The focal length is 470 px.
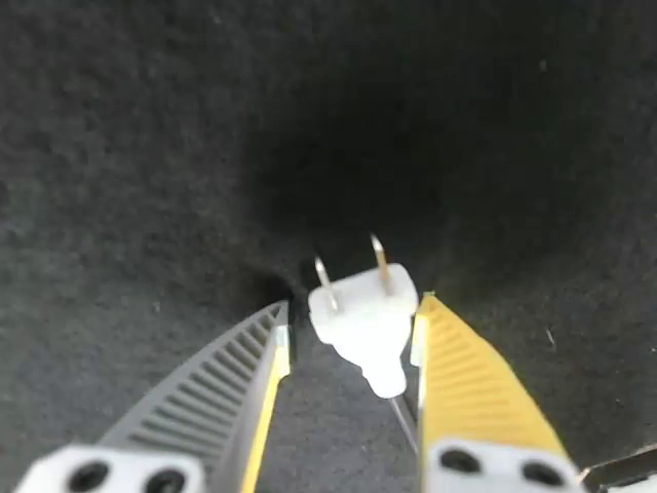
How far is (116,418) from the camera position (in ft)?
0.424

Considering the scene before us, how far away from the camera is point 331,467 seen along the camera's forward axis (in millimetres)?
149

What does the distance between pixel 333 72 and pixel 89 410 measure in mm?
108

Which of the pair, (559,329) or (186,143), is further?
(559,329)

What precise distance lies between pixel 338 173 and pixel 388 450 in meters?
0.095

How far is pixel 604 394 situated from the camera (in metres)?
0.144

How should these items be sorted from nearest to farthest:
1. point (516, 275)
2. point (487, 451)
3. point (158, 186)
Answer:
point (487, 451), point (158, 186), point (516, 275)

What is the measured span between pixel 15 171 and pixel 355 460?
0.123m

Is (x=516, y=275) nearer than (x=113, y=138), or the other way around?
(x=113, y=138)

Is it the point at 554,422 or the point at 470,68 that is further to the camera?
the point at 554,422

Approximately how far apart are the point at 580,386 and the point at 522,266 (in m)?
0.054

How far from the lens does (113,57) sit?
0.084 metres

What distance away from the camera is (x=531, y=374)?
136 mm

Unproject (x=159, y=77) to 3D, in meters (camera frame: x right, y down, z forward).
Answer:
(-0.029, -0.030, 0.086)

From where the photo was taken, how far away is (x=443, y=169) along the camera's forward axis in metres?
0.100

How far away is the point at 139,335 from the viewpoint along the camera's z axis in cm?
11.5

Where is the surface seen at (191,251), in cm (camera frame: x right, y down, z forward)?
(-2.8, 0.2, 10.5)

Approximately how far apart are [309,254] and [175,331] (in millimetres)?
39

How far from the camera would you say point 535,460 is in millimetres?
73

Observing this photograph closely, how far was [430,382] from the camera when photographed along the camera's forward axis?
9.4 cm

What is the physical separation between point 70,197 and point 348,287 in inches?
2.42

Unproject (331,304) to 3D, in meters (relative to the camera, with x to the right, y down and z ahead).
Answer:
(0.003, 0.015, 0.106)

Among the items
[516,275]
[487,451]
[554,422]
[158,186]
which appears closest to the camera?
[487,451]
